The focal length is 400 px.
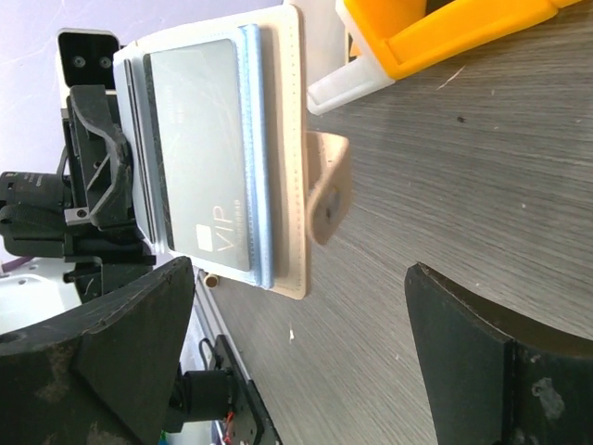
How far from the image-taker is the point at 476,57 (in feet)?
0.862

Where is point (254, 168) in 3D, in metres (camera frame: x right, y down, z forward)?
(-0.014, -0.019, 0.139)

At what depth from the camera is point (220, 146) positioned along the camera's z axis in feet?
0.485

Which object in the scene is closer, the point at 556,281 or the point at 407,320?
the point at 556,281

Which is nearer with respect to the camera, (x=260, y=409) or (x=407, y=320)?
(x=407, y=320)

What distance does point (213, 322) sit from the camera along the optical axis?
0.671 metres

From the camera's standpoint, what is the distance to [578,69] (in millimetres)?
203

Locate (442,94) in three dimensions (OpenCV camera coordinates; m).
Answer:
(0.106, -0.093, 0.286)

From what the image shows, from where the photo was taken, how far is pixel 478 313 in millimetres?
91

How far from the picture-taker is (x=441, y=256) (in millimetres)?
265

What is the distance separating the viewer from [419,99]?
307 mm

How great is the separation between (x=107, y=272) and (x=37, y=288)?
0.207ft

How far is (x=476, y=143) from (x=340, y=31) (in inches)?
8.25

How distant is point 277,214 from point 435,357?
0.068m

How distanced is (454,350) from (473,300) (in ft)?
0.044

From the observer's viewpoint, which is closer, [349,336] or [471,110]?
[471,110]

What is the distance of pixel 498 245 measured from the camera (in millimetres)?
228
